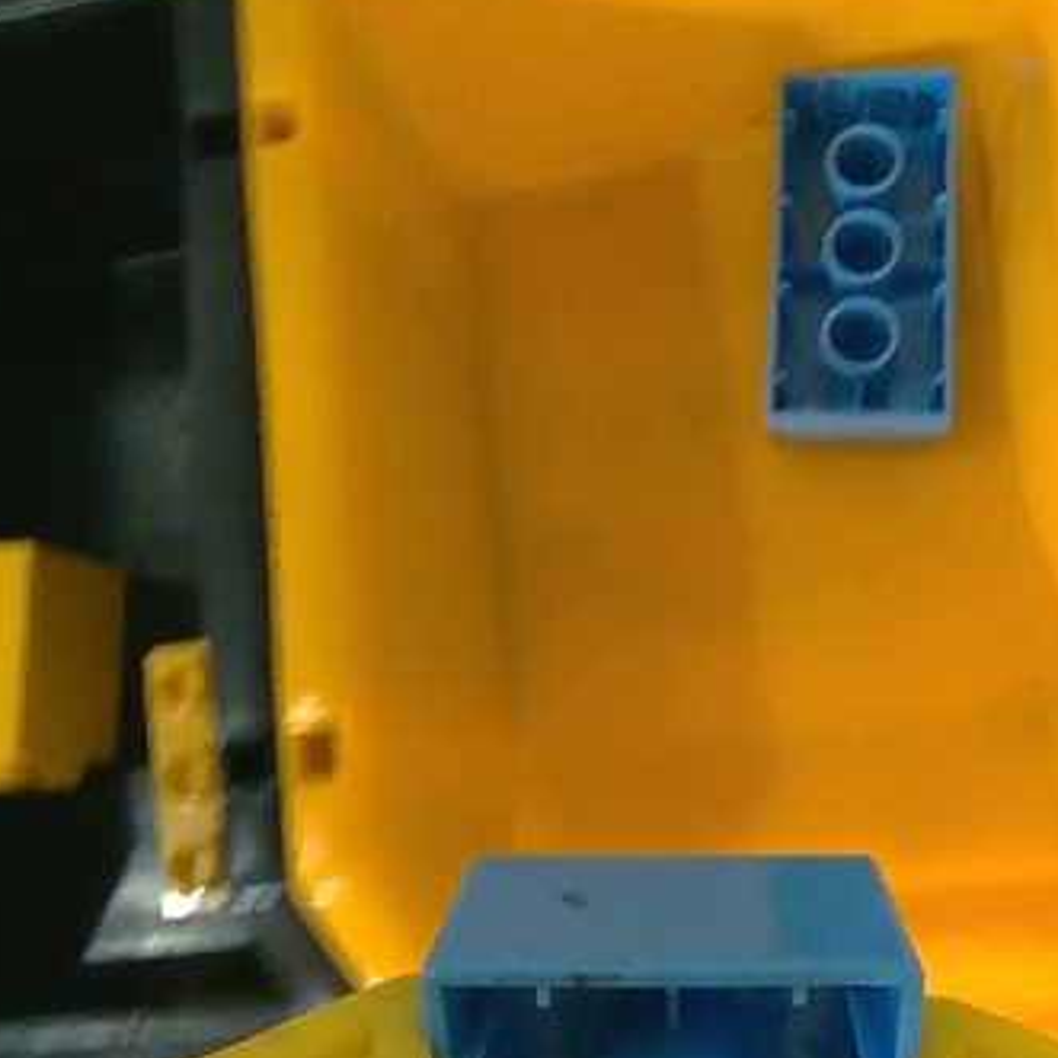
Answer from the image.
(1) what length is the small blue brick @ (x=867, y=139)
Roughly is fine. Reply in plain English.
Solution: Roughly 65 mm.
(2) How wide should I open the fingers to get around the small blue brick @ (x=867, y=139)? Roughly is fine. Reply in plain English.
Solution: I'd estimate 31 mm.
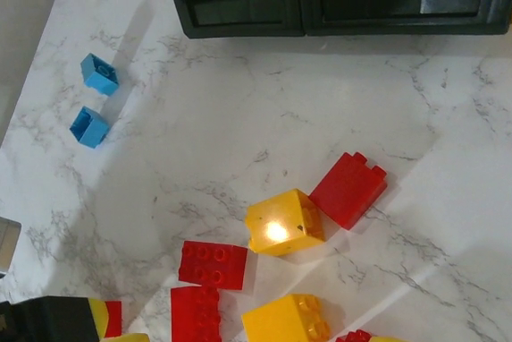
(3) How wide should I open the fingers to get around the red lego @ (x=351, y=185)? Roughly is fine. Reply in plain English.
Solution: I'd estimate 33 mm.
